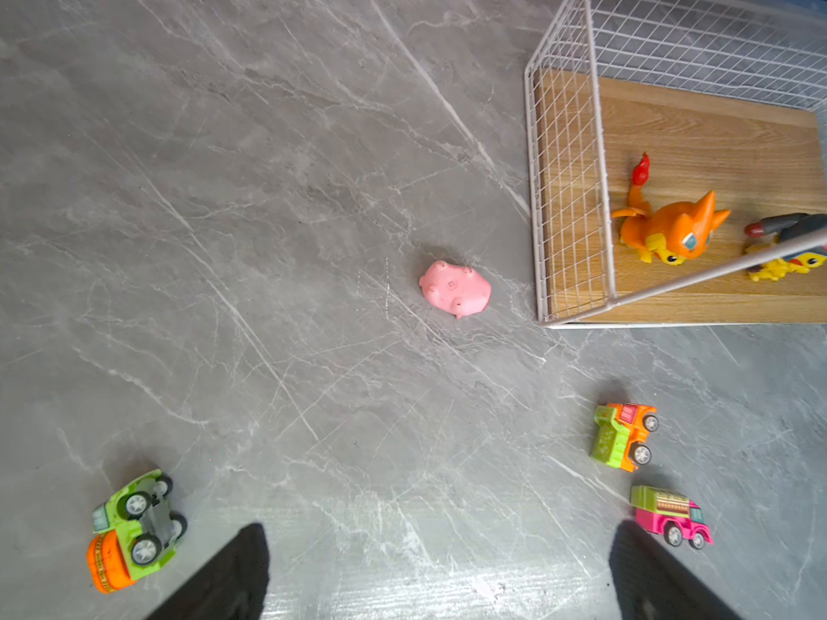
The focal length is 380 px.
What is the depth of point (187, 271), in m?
0.240
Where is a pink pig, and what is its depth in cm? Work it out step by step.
Position in the image: (455, 287)
Edge pixels: (426, 272), (486, 305)
Span in pixels = sqrt((486 - 426)^2 + (305 - 272)^2) = 68 px
Physical span: about 4.5 cm
Depth = focal length * physical span / span in pixels = 380 * 4.5 / 68 = 25.1 cm
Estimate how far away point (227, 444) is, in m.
0.235
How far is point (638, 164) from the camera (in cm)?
31.1
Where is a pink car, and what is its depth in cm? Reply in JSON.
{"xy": [666, 513], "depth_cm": 26.8}
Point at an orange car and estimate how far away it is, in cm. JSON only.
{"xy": [628, 422], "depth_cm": 26.9}
